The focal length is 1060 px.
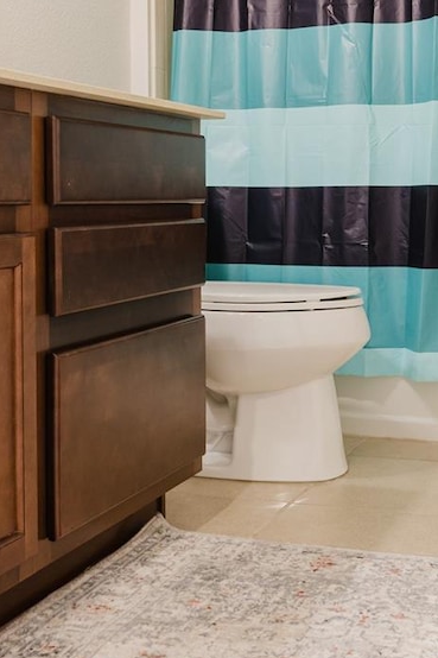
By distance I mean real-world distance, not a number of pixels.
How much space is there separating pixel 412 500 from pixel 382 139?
3.09 feet

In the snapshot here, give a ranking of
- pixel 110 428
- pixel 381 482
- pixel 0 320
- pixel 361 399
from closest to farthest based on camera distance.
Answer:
pixel 0 320
pixel 110 428
pixel 381 482
pixel 361 399

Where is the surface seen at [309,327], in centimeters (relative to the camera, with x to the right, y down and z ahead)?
(20, 0, 235)

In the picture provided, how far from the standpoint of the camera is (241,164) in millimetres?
2814

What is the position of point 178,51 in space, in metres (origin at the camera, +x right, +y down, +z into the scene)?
(-0.11, -0.75, 2.82)

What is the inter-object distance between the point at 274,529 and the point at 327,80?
1214 millimetres

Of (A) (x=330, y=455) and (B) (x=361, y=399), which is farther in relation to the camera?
(B) (x=361, y=399)

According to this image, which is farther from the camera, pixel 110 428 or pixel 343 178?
pixel 343 178

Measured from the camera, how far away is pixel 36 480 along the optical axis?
1512mm

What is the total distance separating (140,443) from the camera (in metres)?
1.79

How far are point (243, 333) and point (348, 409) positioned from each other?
70 cm

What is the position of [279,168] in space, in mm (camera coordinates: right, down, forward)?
(160, -426, 2787)

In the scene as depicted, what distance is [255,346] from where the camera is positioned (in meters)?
2.34

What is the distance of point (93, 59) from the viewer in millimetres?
2610

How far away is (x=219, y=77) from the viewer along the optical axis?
2.81 m

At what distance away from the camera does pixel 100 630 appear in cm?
162

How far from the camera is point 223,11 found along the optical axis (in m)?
2.79

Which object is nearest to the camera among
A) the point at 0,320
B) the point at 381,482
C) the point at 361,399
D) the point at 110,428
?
the point at 0,320

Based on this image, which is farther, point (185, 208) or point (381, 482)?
point (381, 482)

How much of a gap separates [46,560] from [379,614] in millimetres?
516

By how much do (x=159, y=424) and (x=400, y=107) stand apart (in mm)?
1236

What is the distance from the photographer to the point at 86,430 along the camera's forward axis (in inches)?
63.4

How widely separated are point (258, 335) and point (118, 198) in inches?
29.2
